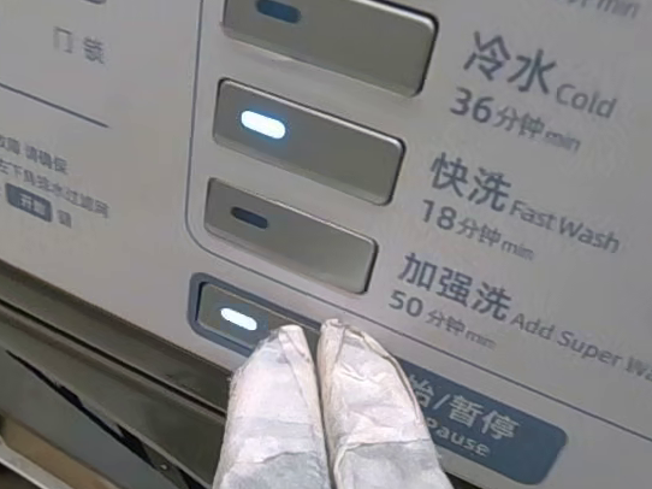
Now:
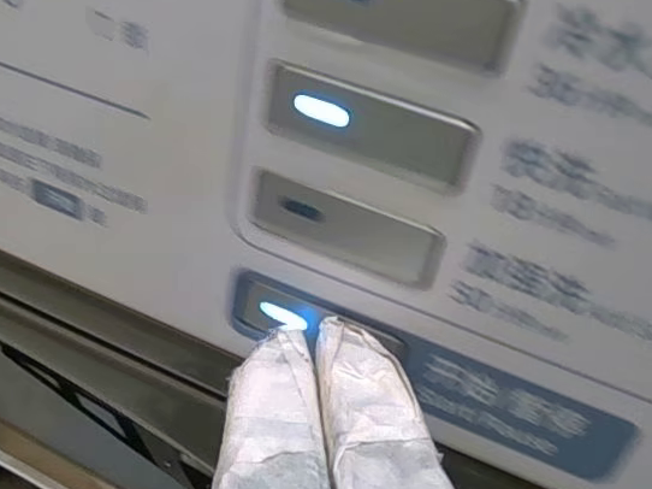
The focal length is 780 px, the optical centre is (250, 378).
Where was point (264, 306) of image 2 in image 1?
[223, 310]
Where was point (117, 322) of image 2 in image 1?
[86, 319]
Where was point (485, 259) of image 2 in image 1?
[416, 267]
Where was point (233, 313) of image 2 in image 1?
[195, 316]
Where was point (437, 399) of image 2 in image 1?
hidden
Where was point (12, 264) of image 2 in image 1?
out of view
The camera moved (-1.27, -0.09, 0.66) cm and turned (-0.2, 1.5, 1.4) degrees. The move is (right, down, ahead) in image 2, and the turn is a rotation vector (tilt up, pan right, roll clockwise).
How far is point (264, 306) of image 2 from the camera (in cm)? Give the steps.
Same point in image 1: (223, 310)
Lens distortion: small
With the camera's turn undone = (223, 310) rotated by (0.2, -1.5, -1.4) degrees = (201, 308)
Shift in x = 201 - 264 = -63 px
Pixels from centre = 201 - 250 = -49 px
Depth = (focal length * move right - pixels from centre * move ahead) / shift = (780 * (-1.27) - (-49) * 0.66) / (-63) = (-990.6 - (-32.34)) / (-63) = -958.26 / (-63) = 15.2 cm
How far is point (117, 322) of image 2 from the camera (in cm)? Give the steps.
Same point in image 1: (86, 319)
Lens distortion: small
With the camera's turn undone = (86, 319) rotated by (0.2, -1.5, -1.4) degrees = (63, 320)
Shift in x = 63 - 117 = -54 px
Pixels from centre = 63 - 250 = -187 px
Depth = (focal length * move right - pixels from centre * move ahead) / shift = (780 * (-1.27) - (-187) * 0.66) / (-54) = (-990.6 - (-123.42)) / (-54) = -867.18 / (-54) = 16.1 cm
